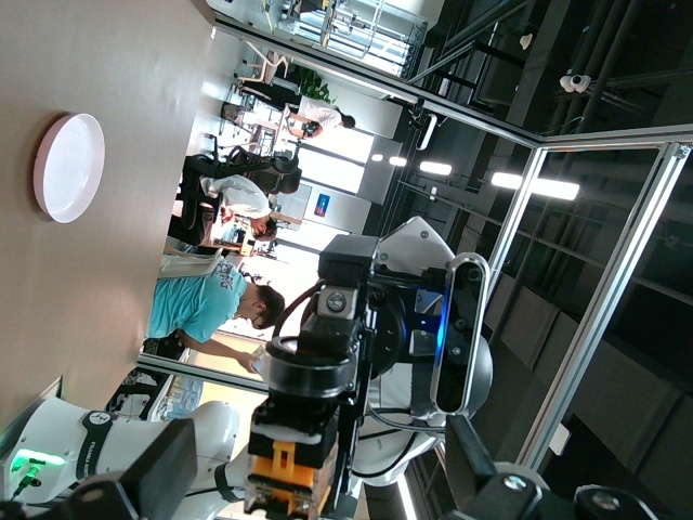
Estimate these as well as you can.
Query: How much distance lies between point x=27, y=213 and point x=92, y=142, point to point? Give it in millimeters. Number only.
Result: 170
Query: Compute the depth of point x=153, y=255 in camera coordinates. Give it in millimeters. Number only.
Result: 1286
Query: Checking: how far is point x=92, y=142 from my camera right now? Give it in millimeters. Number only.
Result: 709
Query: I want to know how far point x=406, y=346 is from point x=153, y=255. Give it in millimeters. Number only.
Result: 1156
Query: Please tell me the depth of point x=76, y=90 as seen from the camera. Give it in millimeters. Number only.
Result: 648
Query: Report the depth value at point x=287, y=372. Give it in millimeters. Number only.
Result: 211
